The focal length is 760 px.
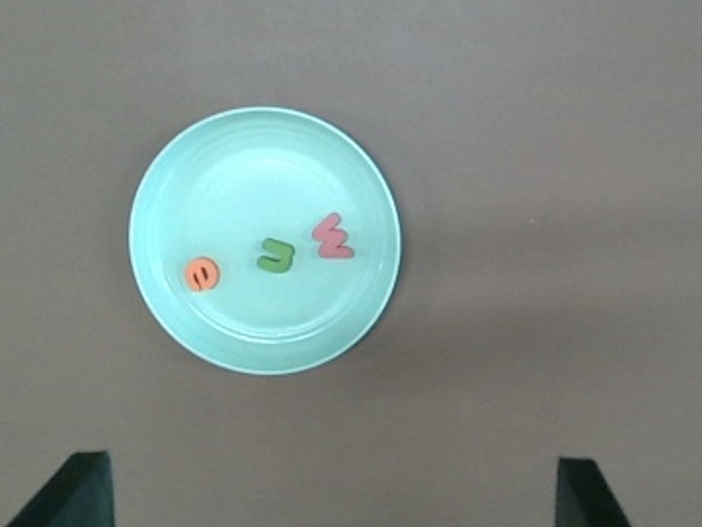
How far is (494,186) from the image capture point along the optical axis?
0.558 meters

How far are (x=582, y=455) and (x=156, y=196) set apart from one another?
381 mm

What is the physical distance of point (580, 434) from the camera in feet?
1.942

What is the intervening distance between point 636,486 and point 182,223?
40.8 centimetres

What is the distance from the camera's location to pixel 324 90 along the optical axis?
0.553 metres

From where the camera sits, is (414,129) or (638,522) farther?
(638,522)

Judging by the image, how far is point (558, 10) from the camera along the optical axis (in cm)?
52.8

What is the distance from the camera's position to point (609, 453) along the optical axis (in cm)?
59.3

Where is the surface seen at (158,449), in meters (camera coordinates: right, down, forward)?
(-0.152, 0.147, 0.622)

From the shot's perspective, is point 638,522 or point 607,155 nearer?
point 607,155

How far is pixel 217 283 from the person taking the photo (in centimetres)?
58.3

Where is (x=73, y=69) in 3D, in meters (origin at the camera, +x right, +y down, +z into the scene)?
(-0.208, -0.146, 0.564)

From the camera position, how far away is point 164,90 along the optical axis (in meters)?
0.562

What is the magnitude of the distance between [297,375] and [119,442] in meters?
0.154

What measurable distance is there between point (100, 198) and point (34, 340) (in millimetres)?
127

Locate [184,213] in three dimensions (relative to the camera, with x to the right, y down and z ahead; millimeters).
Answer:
(-125, -38, 574)

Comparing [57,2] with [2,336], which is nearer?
[57,2]

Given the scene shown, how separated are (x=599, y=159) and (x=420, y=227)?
143 millimetres

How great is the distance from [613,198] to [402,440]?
0.813 feet

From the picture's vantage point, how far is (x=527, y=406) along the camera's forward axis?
591 mm

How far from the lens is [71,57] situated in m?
0.562
